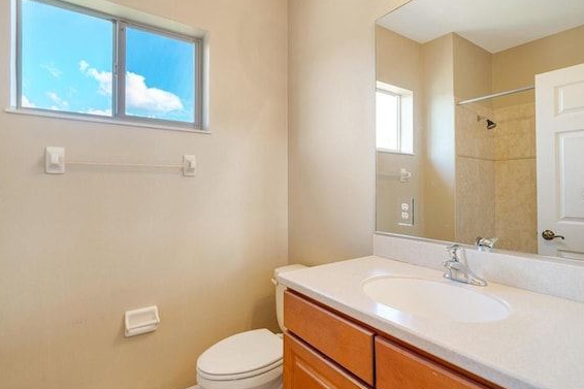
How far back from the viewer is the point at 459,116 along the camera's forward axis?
117cm

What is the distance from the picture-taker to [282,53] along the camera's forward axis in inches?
83.5

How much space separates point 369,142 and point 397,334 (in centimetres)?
103

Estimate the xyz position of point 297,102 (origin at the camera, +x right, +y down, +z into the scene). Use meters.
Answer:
(0.04, -0.65, 2.04)

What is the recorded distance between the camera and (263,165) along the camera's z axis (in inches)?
80.7

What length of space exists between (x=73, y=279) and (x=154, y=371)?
678 mm

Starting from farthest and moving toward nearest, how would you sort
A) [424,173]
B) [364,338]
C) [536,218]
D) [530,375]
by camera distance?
1. [424,173]
2. [536,218]
3. [364,338]
4. [530,375]

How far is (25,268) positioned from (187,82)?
132 centimetres

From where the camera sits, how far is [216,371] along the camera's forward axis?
1292 millimetres

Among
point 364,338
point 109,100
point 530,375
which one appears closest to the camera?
point 530,375

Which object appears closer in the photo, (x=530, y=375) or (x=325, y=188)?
(x=530, y=375)

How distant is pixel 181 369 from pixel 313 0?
2.43 m

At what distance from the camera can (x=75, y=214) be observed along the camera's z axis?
1.49 metres

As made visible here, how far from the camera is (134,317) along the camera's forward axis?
161 centimetres

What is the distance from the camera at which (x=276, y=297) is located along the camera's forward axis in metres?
1.94

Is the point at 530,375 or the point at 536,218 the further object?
the point at 536,218

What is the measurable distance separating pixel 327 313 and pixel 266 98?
5.16 ft

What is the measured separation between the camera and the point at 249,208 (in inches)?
78.2

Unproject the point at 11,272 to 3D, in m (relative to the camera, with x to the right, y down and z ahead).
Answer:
(-1.27, 0.35, 1.37)

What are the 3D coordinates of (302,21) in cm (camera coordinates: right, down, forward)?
(8, -118, 198)

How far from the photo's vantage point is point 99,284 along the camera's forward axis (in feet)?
5.05

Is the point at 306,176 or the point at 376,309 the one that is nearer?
the point at 376,309

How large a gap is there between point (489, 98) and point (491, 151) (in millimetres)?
197
